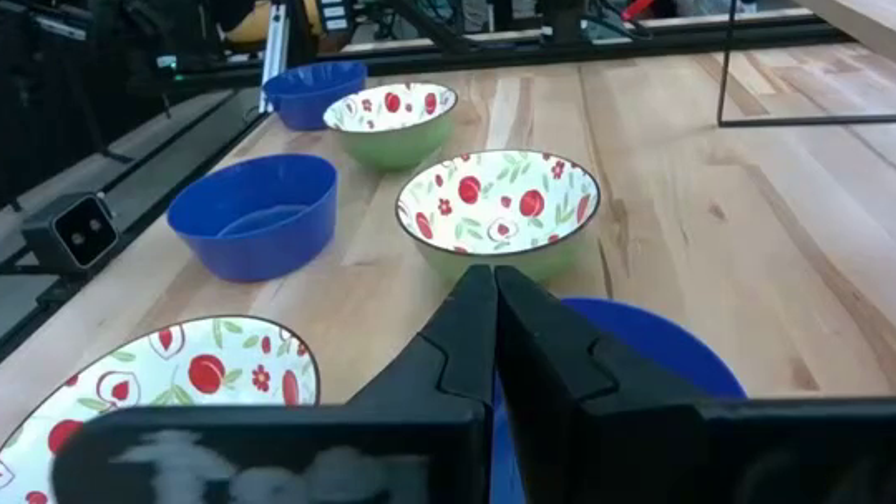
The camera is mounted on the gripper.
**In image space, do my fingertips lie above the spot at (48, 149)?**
no

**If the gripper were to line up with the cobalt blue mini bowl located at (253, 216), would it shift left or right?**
left

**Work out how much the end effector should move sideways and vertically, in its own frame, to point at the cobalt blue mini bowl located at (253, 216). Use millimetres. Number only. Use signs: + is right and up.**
-172, -105

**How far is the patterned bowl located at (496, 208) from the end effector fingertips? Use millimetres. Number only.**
274

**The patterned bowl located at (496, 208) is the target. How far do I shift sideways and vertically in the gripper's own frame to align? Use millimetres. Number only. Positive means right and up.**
21, -80

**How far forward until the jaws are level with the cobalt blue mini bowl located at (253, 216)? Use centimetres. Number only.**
30.8

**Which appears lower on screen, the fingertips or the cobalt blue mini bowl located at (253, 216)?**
the fingertips

